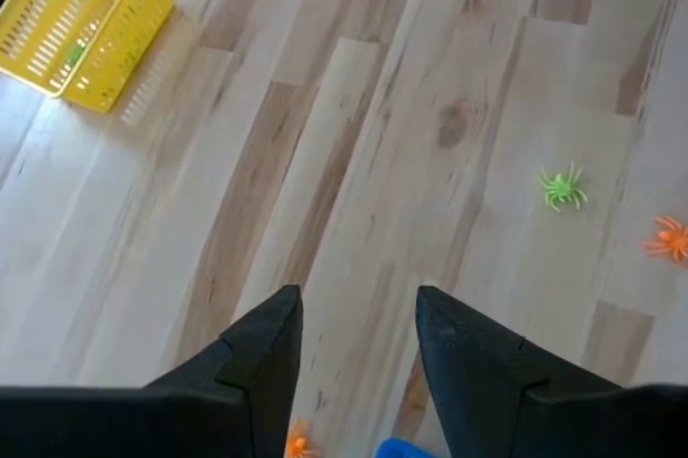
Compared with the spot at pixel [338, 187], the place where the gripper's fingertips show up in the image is lower.
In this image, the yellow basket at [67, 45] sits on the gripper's left.
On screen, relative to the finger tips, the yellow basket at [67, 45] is higher.
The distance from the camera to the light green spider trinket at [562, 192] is 27.4 centimeters.
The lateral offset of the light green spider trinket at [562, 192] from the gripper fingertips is 14.5 centimeters right.
